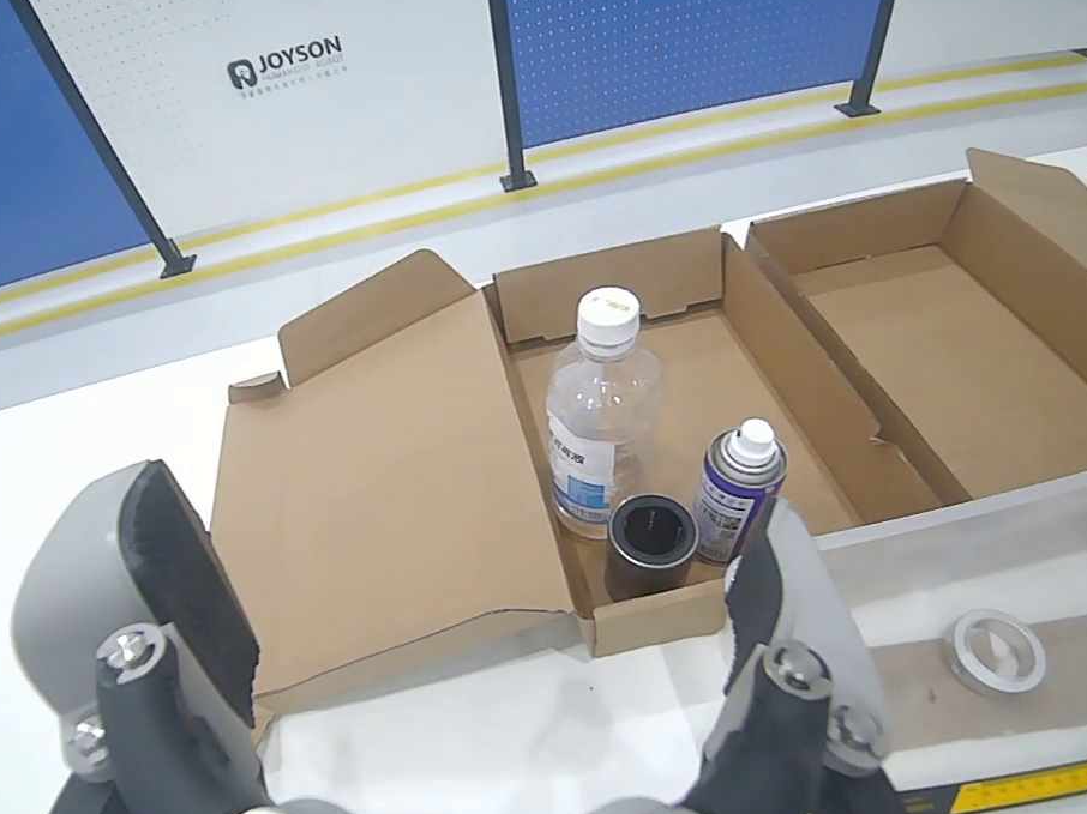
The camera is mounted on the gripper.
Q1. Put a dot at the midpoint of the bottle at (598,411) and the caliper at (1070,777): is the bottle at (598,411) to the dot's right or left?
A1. left

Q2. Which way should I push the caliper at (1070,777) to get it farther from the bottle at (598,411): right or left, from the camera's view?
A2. right

